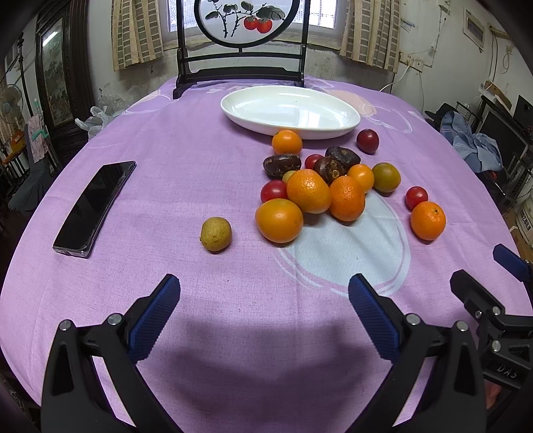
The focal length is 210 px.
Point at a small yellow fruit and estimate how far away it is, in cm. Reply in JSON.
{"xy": [215, 236], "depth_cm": 15.9}
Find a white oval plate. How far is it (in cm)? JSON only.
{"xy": [267, 110], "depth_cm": 36.1}
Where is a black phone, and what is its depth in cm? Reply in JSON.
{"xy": [112, 182], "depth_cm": 21.7}
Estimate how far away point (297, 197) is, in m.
0.169
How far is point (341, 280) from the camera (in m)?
0.156
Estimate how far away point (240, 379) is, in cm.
10.7
